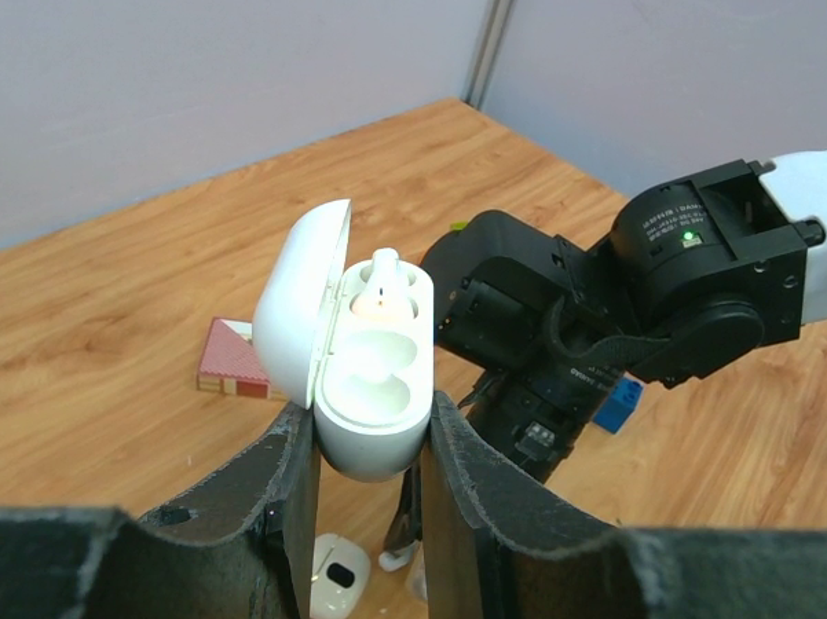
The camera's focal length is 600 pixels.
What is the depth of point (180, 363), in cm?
49.9
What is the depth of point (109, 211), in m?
0.616
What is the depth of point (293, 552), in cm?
9.0
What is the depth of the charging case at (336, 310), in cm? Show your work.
Real size ~ 5.0 cm
Endpoints: (286, 241), (424, 433)
Apparent size = sqrt((424 - 286)**2 + (433 - 241)**2) = 236 px
Distance from the camera = focal length * real size / apparent size = 600 * 5.0 / 236 = 12.7 cm
